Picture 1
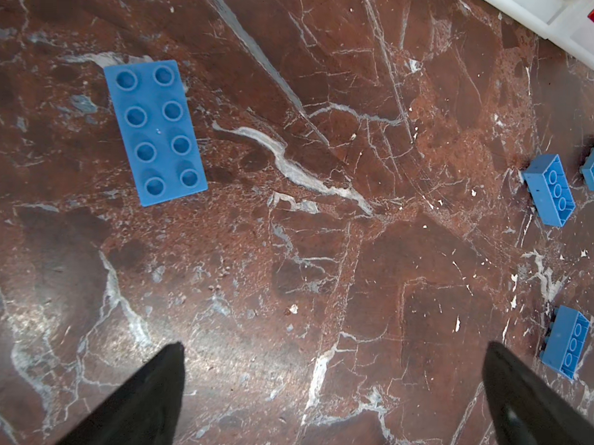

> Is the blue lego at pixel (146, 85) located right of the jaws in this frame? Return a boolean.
False
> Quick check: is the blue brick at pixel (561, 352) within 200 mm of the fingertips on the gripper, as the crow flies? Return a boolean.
False
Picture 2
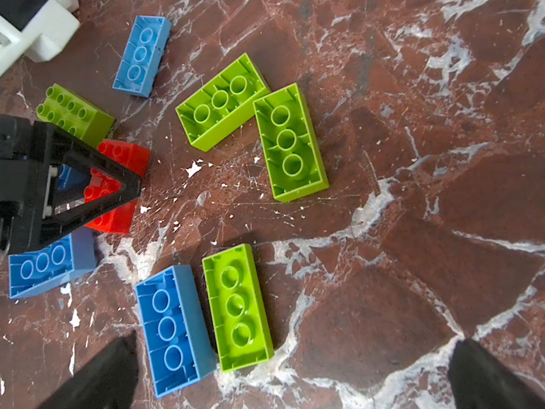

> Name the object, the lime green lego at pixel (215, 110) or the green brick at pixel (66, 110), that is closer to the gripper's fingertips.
lime green lego
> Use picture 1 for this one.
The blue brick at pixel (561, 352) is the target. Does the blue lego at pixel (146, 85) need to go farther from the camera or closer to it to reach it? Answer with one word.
farther
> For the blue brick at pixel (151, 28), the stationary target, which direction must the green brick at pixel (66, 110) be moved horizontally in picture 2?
right
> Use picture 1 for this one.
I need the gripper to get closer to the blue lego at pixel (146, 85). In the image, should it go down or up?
up
